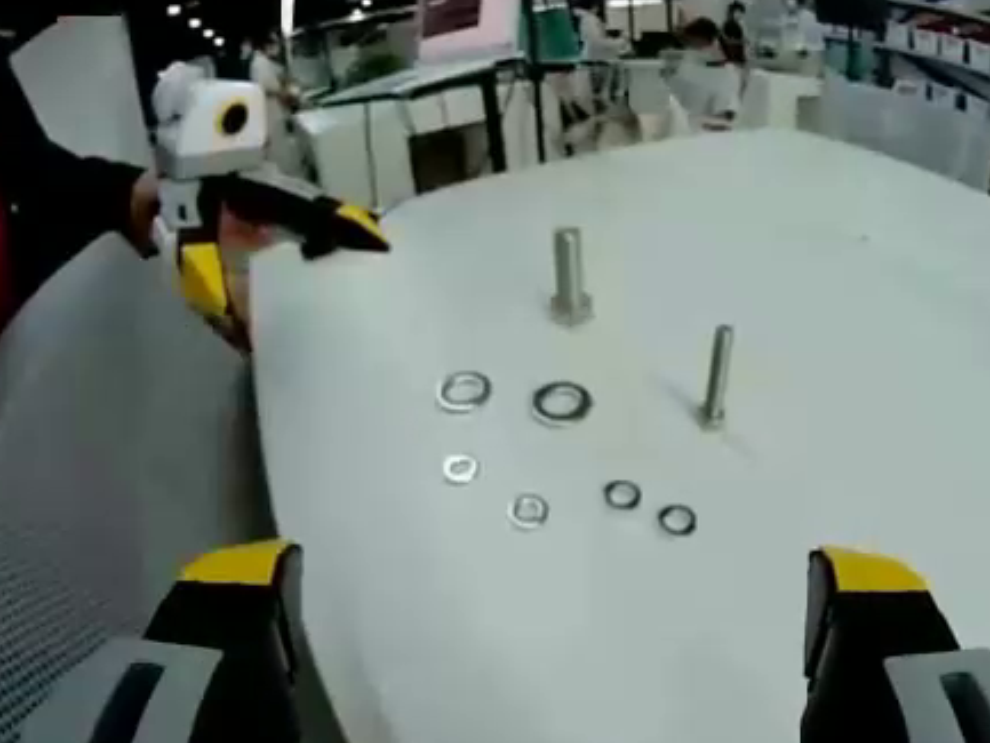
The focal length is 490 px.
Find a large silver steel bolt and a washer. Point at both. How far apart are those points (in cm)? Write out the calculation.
Large silver steel bolt: at (572, 305), depth ≈ 34.6 cm
Washer: at (563, 389), depth ≈ 29.2 cm
Offset in the image plane ≈ 5.6 cm
Depth offset = 34.6 - 29.2 = 5.4 cm
Total distance = √(offset in the image plane² + depth offset²) = √(5.6² + 5.4²) = 7.8 cm
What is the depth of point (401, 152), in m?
1.98
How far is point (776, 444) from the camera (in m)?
0.24
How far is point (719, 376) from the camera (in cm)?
23.7
